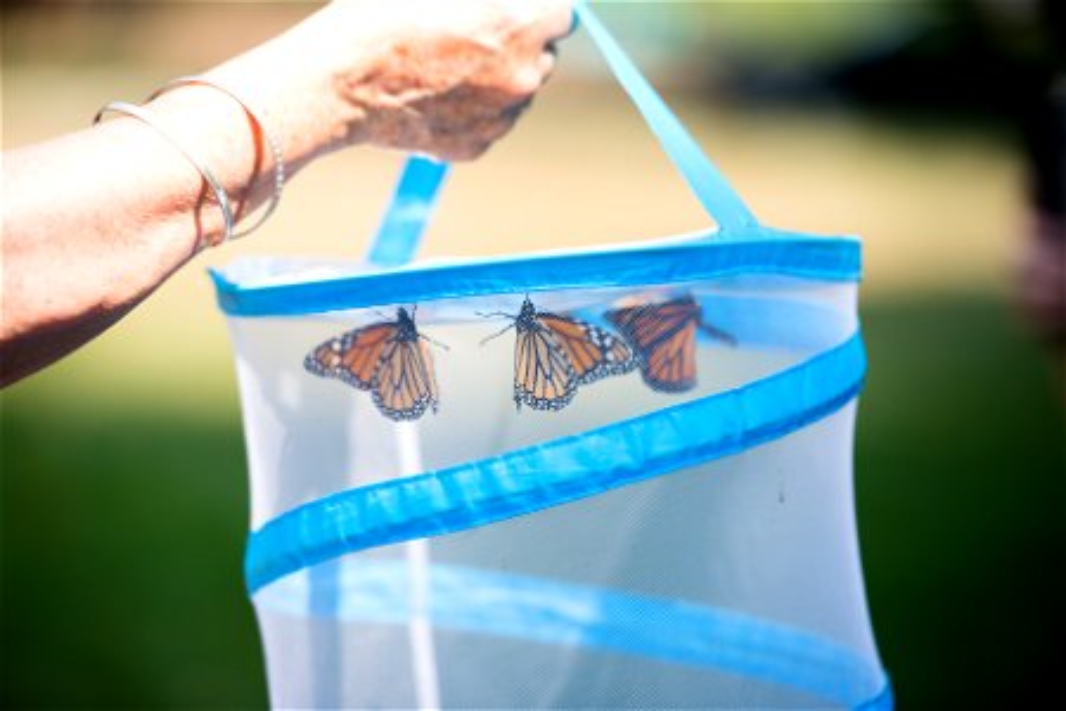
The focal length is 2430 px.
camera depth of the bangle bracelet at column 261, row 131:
109 centimeters
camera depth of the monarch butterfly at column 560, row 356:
105 centimeters
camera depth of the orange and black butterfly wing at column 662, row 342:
106 centimeters
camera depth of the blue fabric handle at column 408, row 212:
123 centimeters
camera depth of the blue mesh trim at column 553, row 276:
102 centimeters
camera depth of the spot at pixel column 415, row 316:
105 centimeters
